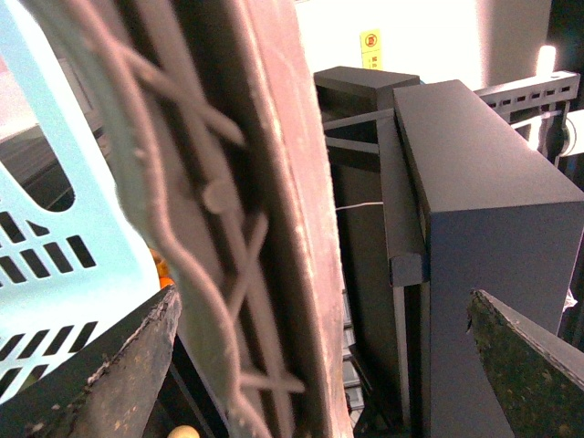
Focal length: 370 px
[request] what is distance of the point at (459, 265) to the camera
[reply] ~28 centimeters.
[request] what is distance of the point at (416, 135) to the camera
[reply] ~41 centimeters.
[request] what is distance of the point at (497, 214) to the camera
[reply] ~26 centimeters.
[request] what is distance of the point at (529, 180) to the camera
[reply] ~28 centimeters.
[request] what is distance of the point at (552, 188) to the camera
[reply] ~26 centimeters.
